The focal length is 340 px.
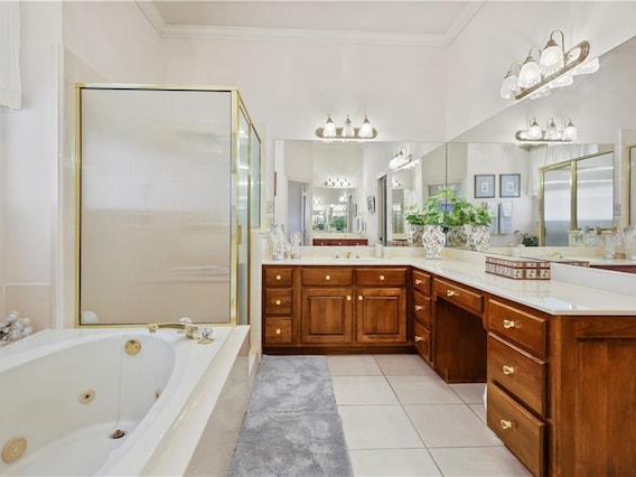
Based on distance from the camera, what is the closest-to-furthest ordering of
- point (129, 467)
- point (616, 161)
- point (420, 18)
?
1. point (129, 467)
2. point (616, 161)
3. point (420, 18)

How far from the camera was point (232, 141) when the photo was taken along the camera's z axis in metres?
2.00

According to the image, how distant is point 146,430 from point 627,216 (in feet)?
6.83

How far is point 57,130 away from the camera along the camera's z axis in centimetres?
179

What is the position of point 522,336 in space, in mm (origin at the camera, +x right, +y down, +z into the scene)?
(844, 405, 1430)

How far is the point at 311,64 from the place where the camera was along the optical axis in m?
3.27

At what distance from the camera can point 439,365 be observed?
2.42 metres

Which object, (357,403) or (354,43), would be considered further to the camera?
(354,43)

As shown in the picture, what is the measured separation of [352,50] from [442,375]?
2.93 meters

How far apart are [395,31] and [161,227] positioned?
2.78m

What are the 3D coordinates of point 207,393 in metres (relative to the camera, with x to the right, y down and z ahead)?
(-0.39, 0.55, 1.21)

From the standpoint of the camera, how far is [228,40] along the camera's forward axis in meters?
3.22

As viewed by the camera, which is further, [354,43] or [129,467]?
[354,43]

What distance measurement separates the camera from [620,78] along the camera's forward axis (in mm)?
1595

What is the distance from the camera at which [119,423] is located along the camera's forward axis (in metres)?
1.55

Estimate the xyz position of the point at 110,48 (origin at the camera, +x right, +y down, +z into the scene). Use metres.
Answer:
(-1.37, -1.25, 2.25)

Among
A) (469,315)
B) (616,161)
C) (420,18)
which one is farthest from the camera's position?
(420,18)

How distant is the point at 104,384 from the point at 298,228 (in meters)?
2.09

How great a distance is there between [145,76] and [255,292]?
2008 millimetres

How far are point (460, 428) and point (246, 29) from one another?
354cm

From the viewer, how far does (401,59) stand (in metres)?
3.31

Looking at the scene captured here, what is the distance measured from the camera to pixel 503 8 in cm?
250

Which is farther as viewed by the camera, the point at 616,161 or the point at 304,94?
the point at 304,94
